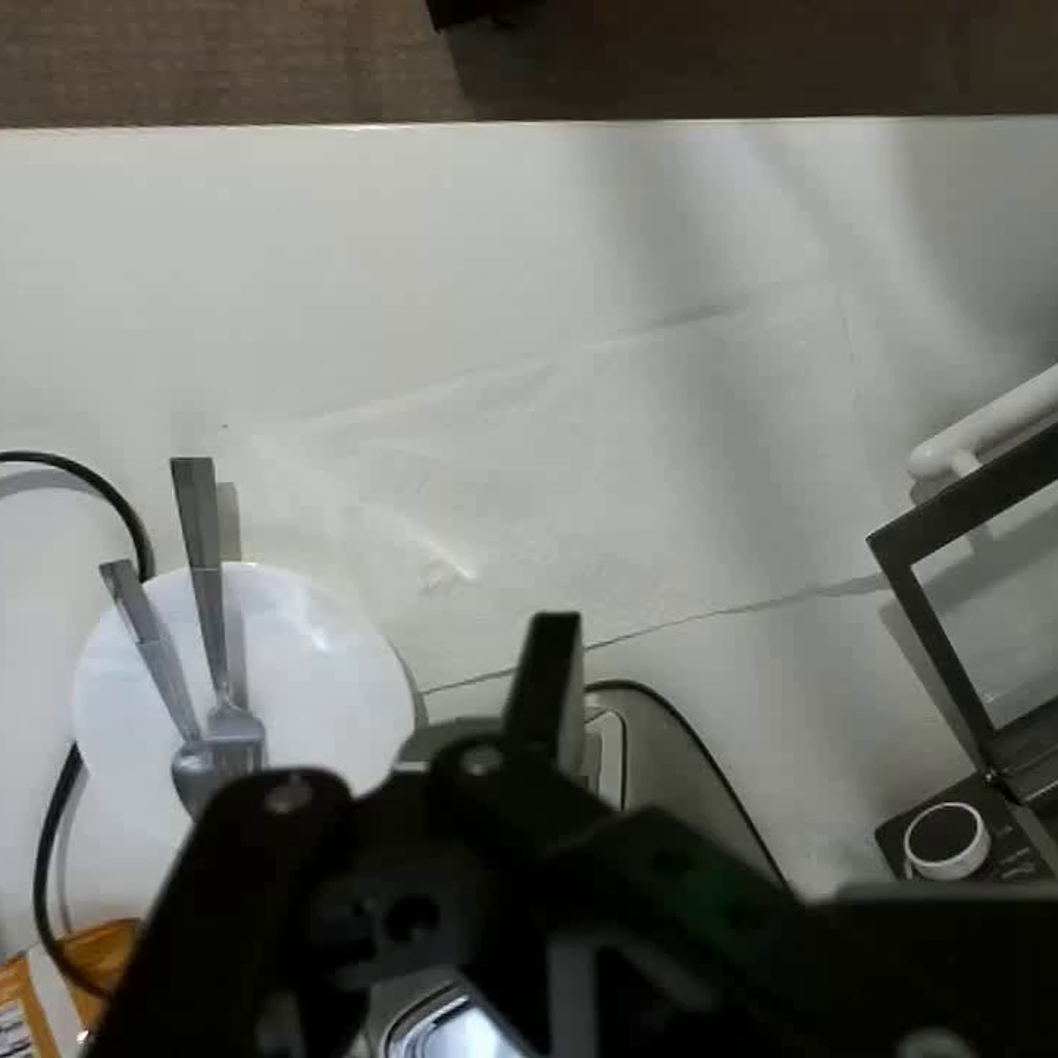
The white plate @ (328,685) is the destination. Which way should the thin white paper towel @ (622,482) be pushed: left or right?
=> left
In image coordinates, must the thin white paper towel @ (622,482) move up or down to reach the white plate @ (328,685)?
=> down
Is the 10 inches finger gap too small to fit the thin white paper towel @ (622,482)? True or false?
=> false
